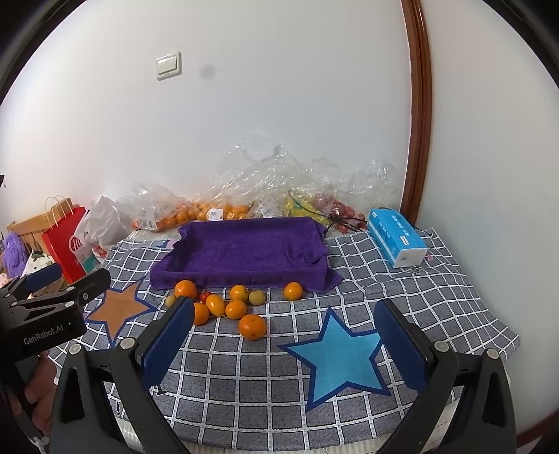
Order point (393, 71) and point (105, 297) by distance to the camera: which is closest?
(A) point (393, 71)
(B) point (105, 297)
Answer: B
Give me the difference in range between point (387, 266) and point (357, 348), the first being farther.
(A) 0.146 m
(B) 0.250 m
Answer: A
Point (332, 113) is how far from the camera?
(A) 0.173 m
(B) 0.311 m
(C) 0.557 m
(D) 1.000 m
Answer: C
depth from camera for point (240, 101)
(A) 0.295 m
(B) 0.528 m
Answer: B
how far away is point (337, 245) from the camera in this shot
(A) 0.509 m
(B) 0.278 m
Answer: A
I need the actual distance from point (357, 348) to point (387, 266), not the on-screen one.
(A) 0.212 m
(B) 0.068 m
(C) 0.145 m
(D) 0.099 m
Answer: A
